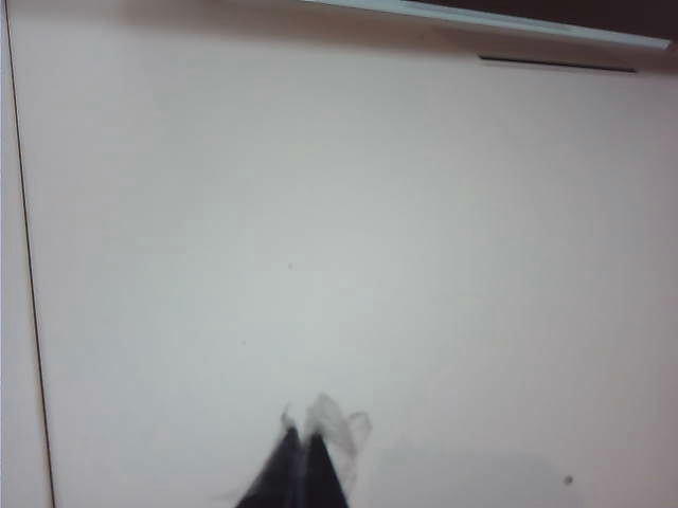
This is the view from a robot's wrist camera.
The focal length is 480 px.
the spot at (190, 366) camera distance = 8.3 in
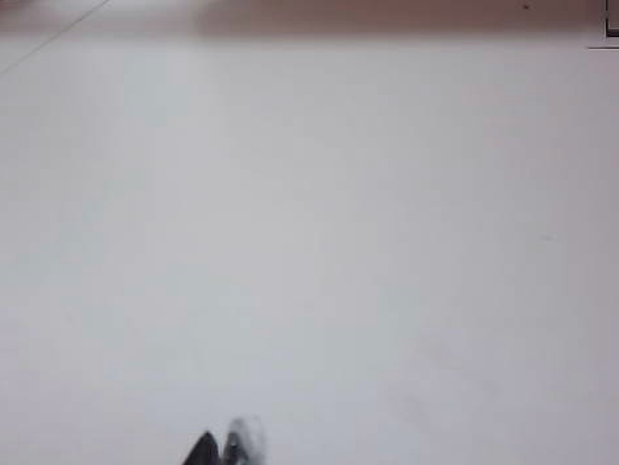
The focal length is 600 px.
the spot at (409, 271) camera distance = 11.4 in
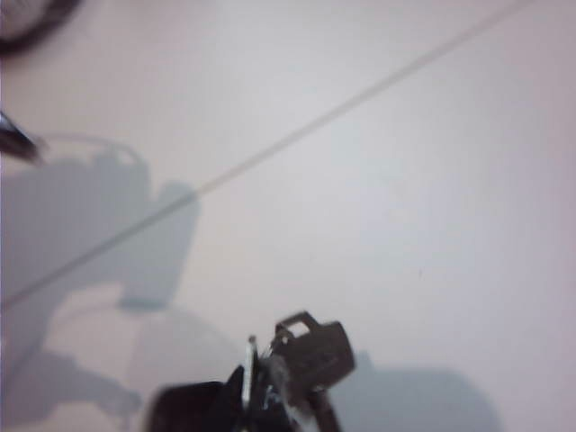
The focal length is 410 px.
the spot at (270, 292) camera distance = 8.9 in
